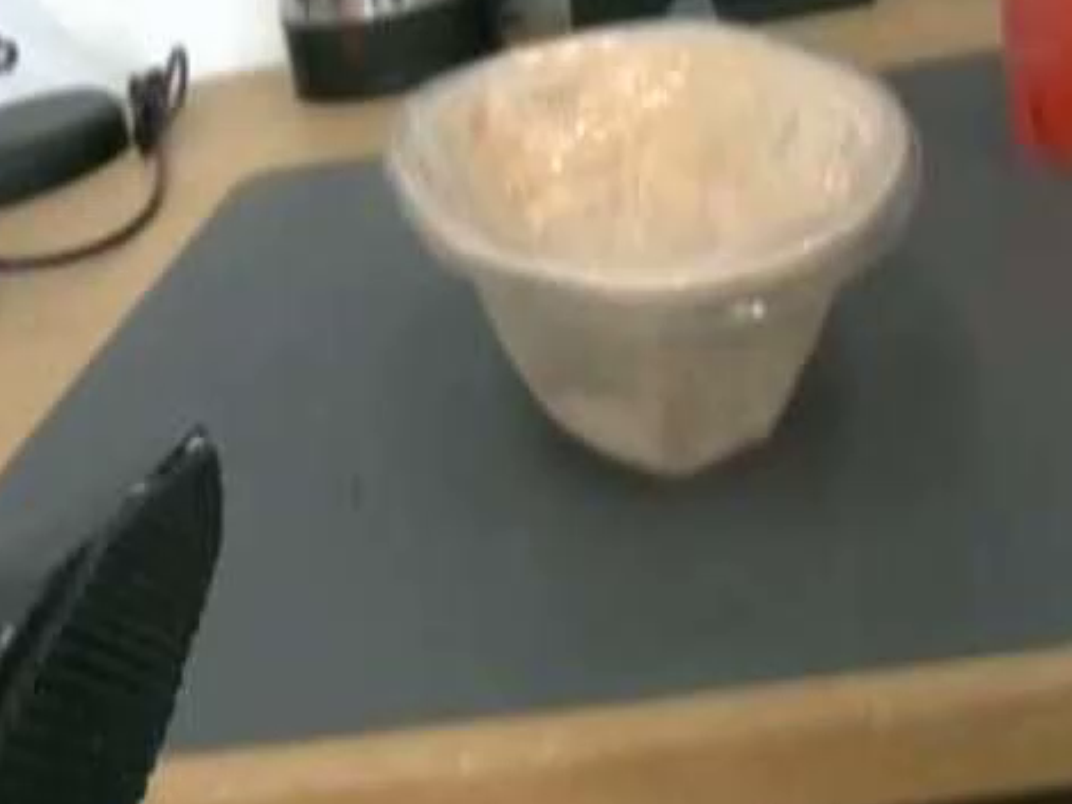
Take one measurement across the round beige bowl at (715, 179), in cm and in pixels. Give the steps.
Actual size ≈ 15.1 cm
Edge pixels: (492, 333), (868, 75)
Size in the image = √((868 - 492)² + (333 - 75)²) = 456 px
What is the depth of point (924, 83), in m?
0.582
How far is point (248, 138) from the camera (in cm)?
72.1
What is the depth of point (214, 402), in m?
0.424
